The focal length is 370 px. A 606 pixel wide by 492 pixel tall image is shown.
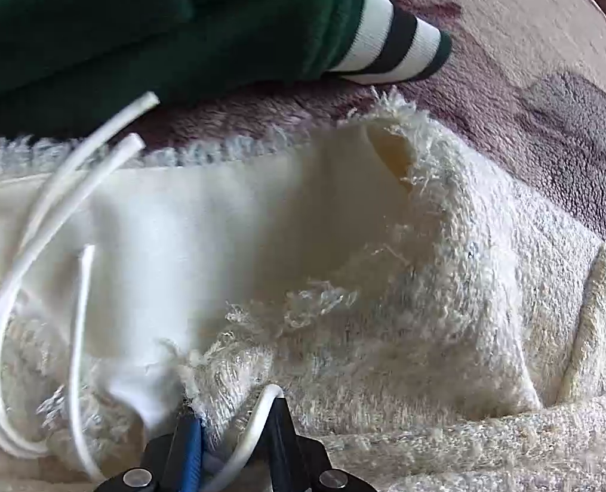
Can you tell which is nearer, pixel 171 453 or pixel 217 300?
pixel 171 453

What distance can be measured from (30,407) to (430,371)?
128 millimetres

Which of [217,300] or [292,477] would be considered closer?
[292,477]

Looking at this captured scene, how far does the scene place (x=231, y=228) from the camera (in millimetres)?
117

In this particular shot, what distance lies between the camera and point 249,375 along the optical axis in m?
0.10

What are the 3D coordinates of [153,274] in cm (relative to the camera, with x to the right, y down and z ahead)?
(-4.5, 0.8, 10.5)

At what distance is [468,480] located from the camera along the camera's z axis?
0.282ft

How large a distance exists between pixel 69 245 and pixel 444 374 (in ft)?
0.41

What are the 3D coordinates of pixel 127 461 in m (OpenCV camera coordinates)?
(-0.050, 0.062, 0.084)

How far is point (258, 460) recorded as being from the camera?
0.09m

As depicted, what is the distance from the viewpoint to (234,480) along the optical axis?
0.280 feet

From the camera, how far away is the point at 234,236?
0.384ft

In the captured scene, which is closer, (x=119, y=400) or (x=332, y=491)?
(x=332, y=491)

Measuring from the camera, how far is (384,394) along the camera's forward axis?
0.334 ft

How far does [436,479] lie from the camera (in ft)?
0.28

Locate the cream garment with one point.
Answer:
[445, 325]

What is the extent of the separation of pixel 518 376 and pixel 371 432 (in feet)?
0.18

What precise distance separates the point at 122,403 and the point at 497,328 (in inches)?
4.57
